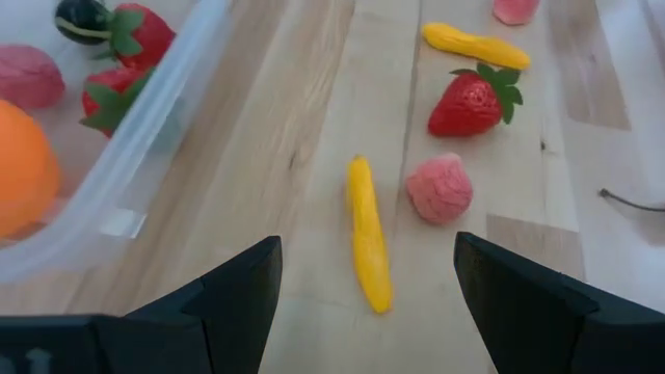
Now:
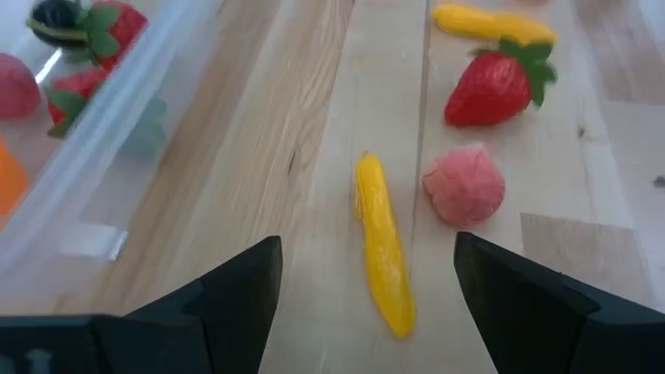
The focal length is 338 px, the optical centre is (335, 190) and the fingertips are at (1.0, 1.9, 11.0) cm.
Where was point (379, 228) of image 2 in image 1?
[366, 222]
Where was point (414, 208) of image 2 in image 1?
[396, 206]
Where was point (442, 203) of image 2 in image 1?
[420, 203]
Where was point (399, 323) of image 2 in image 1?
[379, 302]
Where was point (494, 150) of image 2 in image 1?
[467, 159]
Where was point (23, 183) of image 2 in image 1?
[57, 168]
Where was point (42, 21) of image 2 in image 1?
[68, 19]
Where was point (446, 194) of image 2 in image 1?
[423, 196]
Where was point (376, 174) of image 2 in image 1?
[365, 175]
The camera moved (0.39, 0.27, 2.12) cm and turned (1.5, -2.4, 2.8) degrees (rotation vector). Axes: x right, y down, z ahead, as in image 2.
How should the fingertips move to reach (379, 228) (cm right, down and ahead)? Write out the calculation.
In image 1: (366, 222)
Lens distortion: small
Without the rotation = (366, 222) rotated by (-1.5, 2.4, -2.8) degrees = (382, 229)
Parallax in x = 382 - 379 = 3 px, too small to triangulate
Depth ≈ 12.2 cm
Right of the camera = (x - centre x) × depth / focal length = (379 - 335) × 12.2 / 338 = 1.6 cm
Down from the camera = (y - centre y) × depth / focal length = (228 - 190) × 12.2 / 338 = 1.4 cm
Offset = (right, down, depth) - fingertips = (1.6, 1.4, 12.2) - (1.0, 1.9, 11.0) = (0.6, -0.5, 1.2) cm
Between the fingers? maybe
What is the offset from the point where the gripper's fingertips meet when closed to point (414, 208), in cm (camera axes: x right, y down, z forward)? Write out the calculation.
In image 1: (396, 206)
Lens distortion: small
Without the rotation = (396, 206) rotated by (-1.5, 2.4, -2.8) degrees = (412, 212)
Parallax in y = 212 - 208 = 4 px, too small to triangulate
Depth ≈ 13.8 cm
Right of the camera = (x - centre x) × depth / focal length = (414 - 335) × 13.8 / 338 = 3.2 cm
Down from the camera = (y - centre y) × depth / focal length = (208 - 190) × 13.8 / 338 = 0.7 cm
Offset = (right, down, depth) - fingertips = (3.2, 0.7, 13.8) - (1.0, 1.9, 11.0) = (2.2, -1.2, 2.8) cm
Between the fingers? no
